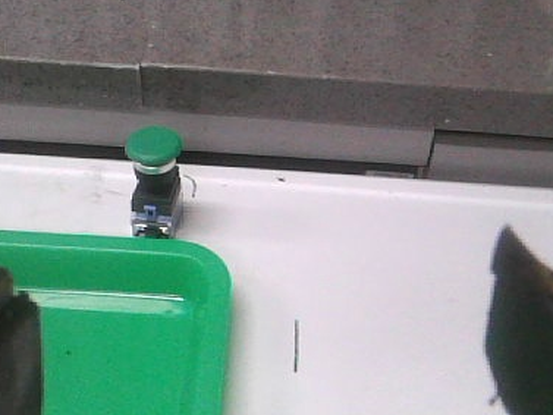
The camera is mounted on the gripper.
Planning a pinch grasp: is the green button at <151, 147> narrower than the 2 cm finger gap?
No.
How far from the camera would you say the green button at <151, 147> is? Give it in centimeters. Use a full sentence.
Measured from the camera, the green button at <151, 147> is 48.1 cm away.
